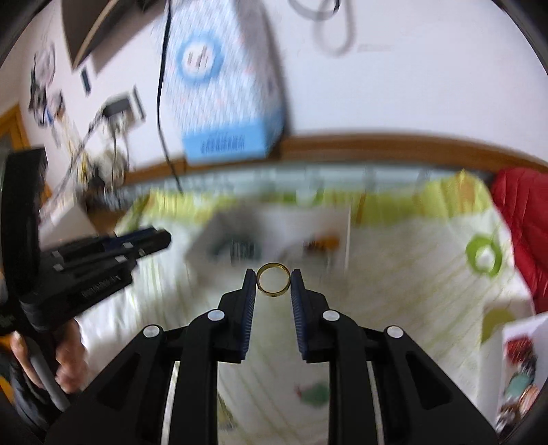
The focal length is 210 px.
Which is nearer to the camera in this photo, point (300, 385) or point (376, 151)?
point (300, 385)

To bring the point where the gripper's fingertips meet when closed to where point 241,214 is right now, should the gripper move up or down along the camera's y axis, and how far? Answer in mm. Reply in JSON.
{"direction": "up", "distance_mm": 50}

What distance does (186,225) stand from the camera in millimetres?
360

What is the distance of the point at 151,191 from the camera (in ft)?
1.449

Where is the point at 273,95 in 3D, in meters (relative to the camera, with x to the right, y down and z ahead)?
(0.002, -0.176, 0.250)

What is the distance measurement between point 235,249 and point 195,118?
19.6cm

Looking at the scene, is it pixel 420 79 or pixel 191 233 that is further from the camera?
pixel 191 233

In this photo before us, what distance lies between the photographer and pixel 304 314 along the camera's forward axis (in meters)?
0.081

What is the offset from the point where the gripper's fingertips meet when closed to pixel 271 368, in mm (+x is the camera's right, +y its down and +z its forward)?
(-2, 93, 27)

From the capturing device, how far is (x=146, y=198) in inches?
16.97

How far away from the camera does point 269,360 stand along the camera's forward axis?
16.2 centimetres

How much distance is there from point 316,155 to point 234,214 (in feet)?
0.474

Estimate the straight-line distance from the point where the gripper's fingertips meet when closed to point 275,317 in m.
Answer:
0.088

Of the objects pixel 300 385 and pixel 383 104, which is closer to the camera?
pixel 300 385

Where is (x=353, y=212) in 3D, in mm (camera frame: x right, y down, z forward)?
(113, -17, 277)

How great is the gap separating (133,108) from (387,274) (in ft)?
1.916

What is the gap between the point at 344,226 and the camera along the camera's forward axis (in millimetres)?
241

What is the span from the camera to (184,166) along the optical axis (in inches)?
15.13

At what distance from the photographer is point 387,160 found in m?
0.252

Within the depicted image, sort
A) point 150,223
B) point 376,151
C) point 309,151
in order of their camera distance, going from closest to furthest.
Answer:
1. point 376,151
2. point 309,151
3. point 150,223

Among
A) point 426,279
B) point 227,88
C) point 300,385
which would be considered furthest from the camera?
point 227,88

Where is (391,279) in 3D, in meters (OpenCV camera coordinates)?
(0.126, 0.058, 0.191)

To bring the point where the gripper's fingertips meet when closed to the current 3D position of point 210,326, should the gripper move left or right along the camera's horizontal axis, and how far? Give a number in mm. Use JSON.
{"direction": "left", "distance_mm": 24}

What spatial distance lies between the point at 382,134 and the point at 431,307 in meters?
0.222

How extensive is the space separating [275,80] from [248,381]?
1.190ft

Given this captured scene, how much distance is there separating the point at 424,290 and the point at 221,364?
217mm

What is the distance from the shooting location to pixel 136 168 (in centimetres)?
46.0
